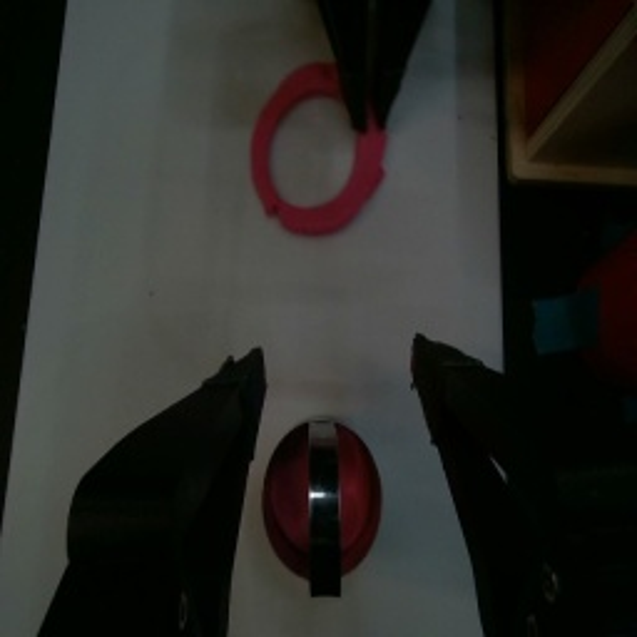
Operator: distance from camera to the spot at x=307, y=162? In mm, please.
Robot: 214
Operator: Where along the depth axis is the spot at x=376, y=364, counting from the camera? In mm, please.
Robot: 200
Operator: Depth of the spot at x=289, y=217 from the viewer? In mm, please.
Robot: 208
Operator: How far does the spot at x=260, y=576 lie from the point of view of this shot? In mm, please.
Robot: 187
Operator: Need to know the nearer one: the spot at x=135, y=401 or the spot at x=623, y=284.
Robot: spot at x=623, y=284
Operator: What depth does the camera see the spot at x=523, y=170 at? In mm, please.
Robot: 205
